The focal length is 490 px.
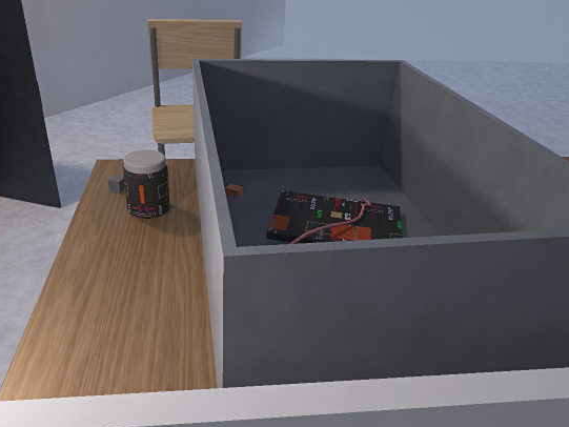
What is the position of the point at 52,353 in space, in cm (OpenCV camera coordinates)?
(-26.7, 16.1, 54.5)

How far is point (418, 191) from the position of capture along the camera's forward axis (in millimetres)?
885

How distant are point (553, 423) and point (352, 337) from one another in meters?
0.176

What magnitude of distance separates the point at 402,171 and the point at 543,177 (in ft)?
1.209

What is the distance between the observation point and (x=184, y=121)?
2.157 metres

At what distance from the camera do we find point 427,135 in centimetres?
84.3

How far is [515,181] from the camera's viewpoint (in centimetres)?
63.1

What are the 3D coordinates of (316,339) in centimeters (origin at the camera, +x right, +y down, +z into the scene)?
(2.7, 10.9, 42.5)

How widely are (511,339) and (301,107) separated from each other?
59.4 centimetres

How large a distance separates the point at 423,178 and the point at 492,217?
0.200 metres

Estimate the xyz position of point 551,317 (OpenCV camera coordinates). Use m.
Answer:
(0.251, 0.097, 0.472)

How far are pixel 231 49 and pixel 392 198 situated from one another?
159.6 cm

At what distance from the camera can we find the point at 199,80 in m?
0.748

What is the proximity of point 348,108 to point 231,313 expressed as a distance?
2.162ft

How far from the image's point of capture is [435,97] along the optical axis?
2.660ft

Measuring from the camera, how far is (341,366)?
1.479 feet

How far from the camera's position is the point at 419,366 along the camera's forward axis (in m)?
0.472

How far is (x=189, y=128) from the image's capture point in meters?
2.085
